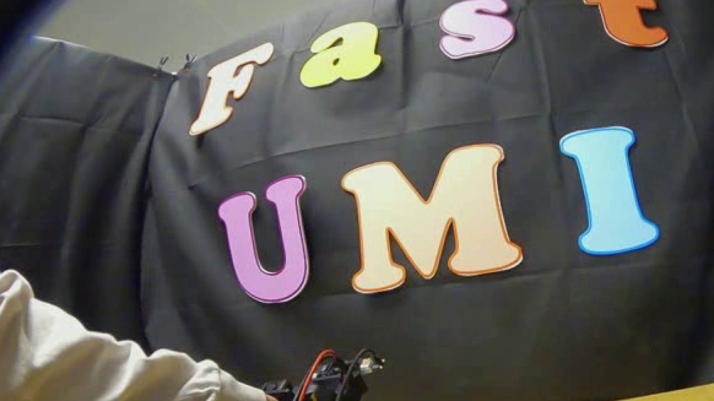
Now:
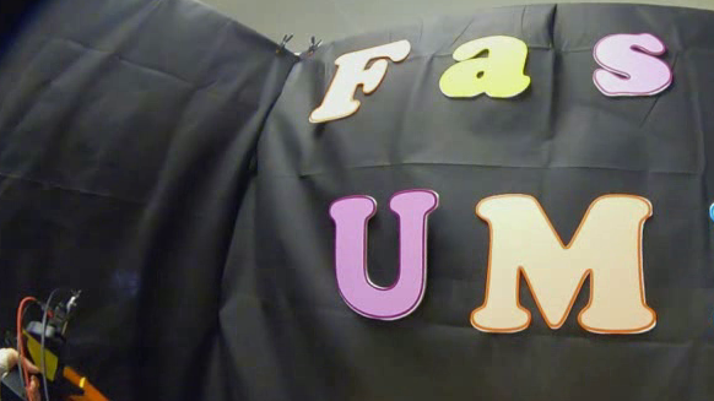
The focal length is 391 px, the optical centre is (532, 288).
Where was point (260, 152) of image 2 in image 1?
[152, 173]
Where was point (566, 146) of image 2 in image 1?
[418, 111]
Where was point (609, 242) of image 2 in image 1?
[465, 190]
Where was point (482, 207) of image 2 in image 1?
[347, 181]
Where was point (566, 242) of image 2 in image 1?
[426, 197]
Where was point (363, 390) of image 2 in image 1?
[279, 372]
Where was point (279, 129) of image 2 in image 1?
[165, 147]
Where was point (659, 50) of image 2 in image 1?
[502, 9]
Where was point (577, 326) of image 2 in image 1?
[449, 273]
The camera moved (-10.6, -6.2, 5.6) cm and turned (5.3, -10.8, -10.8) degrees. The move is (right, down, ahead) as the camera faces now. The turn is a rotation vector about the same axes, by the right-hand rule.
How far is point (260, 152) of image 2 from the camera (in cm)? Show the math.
Same point in image 1: (152, 173)
Lens distortion: too large to triangulate
Depth by eye ≈ 102.0 cm
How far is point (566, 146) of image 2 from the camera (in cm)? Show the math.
Same point in image 1: (418, 111)
Lens distortion: too large to triangulate
Depth by eye ≈ 85.0 cm
